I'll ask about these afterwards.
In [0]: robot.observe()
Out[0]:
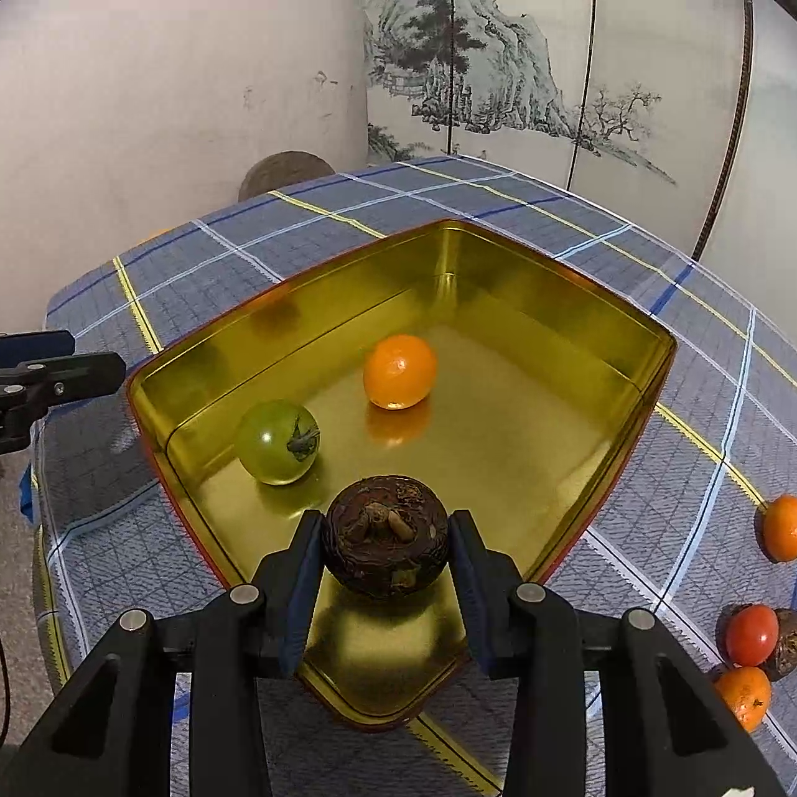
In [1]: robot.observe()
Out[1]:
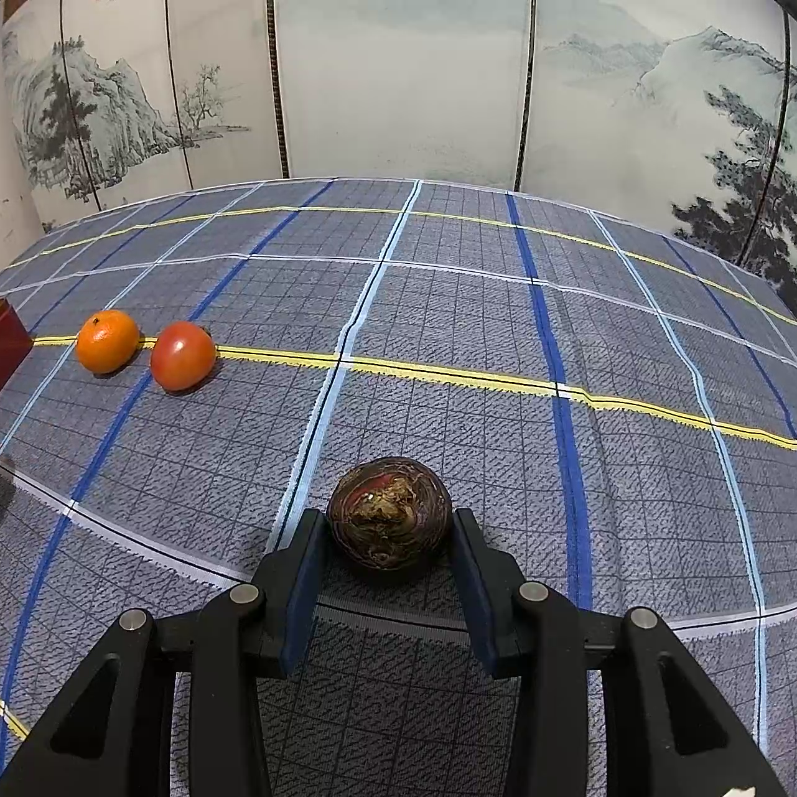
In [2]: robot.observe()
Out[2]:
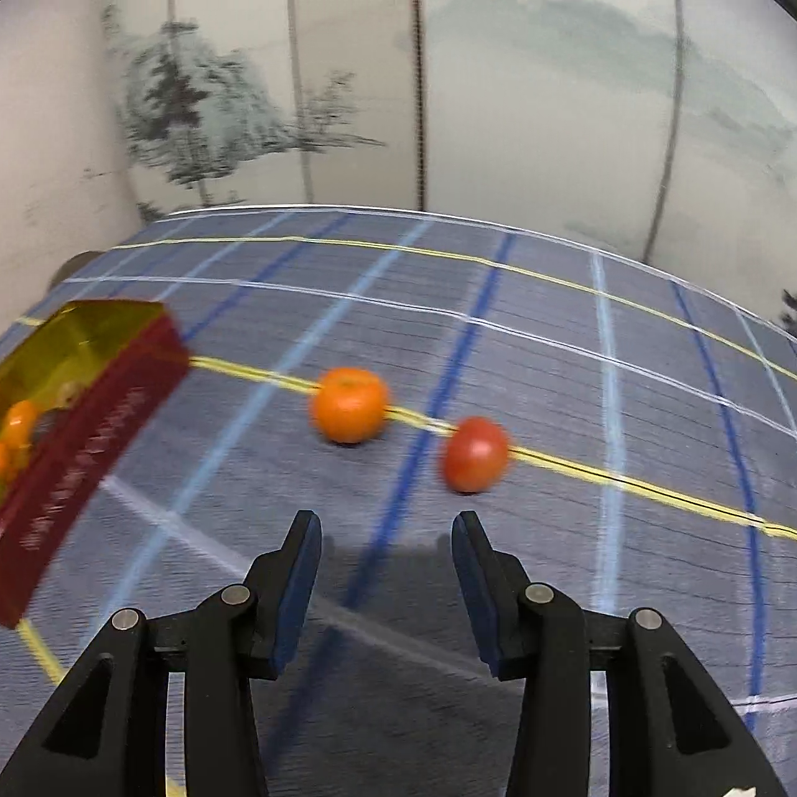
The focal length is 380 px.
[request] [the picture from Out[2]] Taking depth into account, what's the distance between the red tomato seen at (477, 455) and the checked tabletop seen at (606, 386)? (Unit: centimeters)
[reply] 12.6 cm
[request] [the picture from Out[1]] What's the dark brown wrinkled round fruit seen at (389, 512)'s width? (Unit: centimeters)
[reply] 3.6 cm
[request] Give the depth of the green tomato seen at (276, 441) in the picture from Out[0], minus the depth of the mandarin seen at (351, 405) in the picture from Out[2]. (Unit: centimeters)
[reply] -2.9 cm
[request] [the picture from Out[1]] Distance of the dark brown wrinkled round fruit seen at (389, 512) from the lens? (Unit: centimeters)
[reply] 10.2 cm
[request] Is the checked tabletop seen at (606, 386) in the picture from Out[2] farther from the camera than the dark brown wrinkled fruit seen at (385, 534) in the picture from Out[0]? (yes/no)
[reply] yes
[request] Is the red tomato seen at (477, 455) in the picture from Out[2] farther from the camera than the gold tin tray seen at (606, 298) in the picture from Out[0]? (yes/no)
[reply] no
